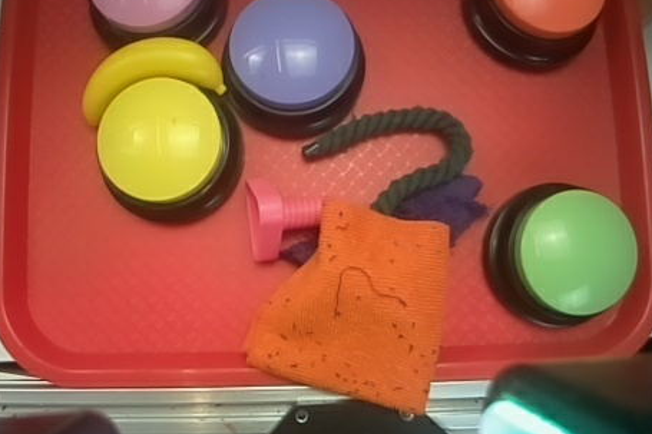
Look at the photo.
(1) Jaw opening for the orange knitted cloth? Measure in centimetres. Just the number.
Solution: 8.7
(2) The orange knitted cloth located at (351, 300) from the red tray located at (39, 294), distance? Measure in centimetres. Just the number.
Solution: 18.4
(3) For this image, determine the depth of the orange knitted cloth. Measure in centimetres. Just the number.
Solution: 24.1
